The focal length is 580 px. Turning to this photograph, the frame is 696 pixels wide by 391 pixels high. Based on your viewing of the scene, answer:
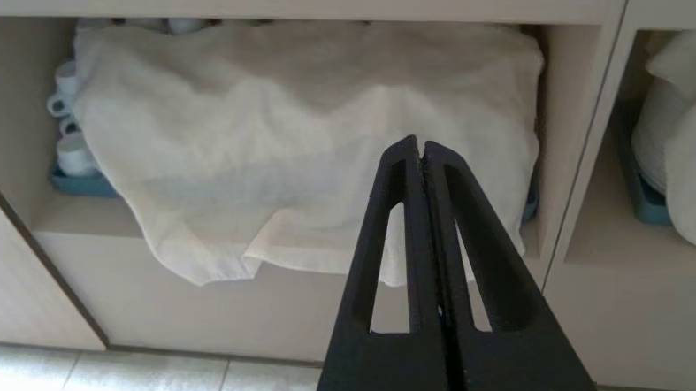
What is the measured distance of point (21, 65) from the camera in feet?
2.988

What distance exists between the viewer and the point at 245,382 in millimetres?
1164

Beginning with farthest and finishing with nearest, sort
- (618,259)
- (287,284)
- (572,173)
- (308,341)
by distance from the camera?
(308,341), (287,284), (618,259), (572,173)

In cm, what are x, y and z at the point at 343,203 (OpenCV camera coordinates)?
(-0.4, 1.0, 86.1)

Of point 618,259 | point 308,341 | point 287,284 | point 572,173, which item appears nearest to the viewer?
point 572,173

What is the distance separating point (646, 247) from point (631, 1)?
44.2 cm

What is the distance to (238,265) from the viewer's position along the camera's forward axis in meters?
0.911

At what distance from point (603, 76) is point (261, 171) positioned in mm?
504

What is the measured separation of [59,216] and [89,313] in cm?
24.7

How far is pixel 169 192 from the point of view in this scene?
921 mm

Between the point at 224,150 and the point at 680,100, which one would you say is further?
the point at 224,150

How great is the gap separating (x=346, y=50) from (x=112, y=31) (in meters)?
0.388

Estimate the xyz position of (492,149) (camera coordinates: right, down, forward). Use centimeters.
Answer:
(20.8, -6.7, 81.2)

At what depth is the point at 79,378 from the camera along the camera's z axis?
1201mm

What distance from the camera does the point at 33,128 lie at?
0.946 metres

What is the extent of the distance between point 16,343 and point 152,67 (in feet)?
2.460

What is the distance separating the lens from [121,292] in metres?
1.047

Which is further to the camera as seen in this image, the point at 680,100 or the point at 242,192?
the point at 242,192

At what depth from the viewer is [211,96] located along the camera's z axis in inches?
34.03

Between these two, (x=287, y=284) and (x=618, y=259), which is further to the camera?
(x=287, y=284)

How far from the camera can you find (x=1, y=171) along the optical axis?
0.887m

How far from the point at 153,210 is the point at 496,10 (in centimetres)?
60.7

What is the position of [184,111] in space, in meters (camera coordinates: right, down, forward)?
(-0.245, -0.129, 0.880)
